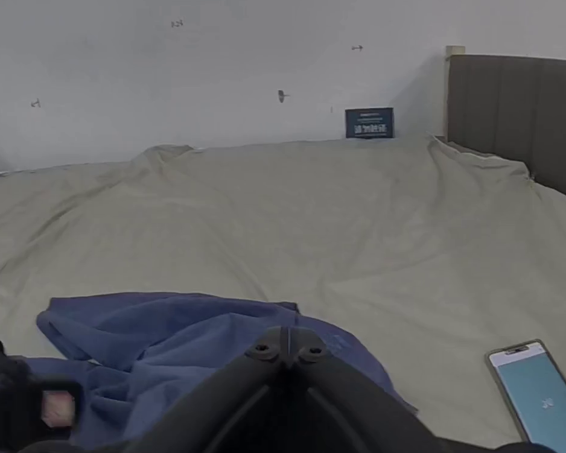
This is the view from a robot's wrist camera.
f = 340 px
The estimated depth of pixel (172, 389) from the camera is 8.9 in.
Measured in 3D, the distance from pixel (0, 237) to pixel (263, 39) is 38.0 in.
The estimated depth of pixel (0, 237) from the camera is 23.3 in.
The distance separating pixel (102, 316) and pixel (250, 330) is roughly 9.2 in.
From the camera's viewpoint, the farther of pixel (470, 368) and pixel (263, 39) is pixel (263, 39).
Of pixel (250, 330) and pixel (102, 316), the camera is closer to pixel (250, 330).
